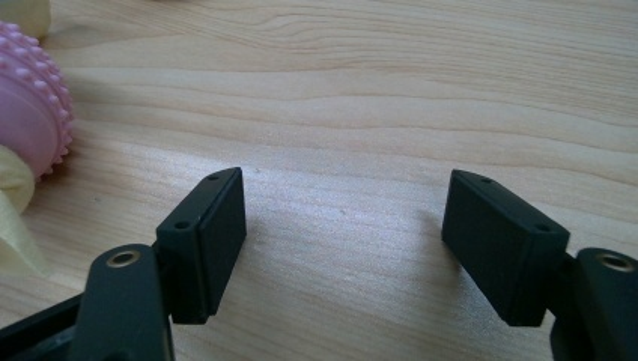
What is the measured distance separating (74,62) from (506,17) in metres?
0.20

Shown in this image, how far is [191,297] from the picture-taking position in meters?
0.07

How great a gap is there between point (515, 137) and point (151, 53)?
0.15 m

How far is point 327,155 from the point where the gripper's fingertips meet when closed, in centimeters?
1.7

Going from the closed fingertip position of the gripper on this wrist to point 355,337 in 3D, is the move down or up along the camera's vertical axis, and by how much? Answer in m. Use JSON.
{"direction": "down", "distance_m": 0.036}

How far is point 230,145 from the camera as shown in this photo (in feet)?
0.39

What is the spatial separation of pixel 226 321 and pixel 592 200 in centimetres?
12.3

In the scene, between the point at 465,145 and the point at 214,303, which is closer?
the point at 214,303

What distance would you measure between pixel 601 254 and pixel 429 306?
44 millimetres

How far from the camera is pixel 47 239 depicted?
4.01 inches

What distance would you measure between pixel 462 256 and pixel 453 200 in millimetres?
15

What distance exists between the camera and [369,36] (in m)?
0.15

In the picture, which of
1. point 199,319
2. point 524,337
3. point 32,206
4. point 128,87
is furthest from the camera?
point 128,87

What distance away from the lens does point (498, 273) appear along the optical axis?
70 mm

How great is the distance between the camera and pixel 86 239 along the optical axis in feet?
0.33

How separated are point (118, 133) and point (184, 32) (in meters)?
0.06

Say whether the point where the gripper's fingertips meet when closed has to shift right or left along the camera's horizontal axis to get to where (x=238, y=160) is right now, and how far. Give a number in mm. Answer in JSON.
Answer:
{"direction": "left", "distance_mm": 37}

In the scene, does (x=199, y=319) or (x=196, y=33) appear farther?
(x=196, y=33)

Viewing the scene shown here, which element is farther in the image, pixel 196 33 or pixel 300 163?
pixel 196 33

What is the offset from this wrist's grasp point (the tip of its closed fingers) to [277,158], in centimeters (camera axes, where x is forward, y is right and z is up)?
(0.4, -2.3, 1.4)

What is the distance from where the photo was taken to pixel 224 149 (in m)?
0.12

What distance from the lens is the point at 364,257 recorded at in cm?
9.9

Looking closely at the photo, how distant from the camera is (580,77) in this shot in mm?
137

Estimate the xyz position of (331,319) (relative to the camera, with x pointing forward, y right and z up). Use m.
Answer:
(0.091, 0.004, -0.039)

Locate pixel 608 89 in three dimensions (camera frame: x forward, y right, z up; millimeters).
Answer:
(134, 119, 37)

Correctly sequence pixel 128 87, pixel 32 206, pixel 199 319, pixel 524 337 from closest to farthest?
pixel 199 319
pixel 524 337
pixel 32 206
pixel 128 87

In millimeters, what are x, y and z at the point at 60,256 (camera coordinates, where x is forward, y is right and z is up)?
(99, -79, -23)
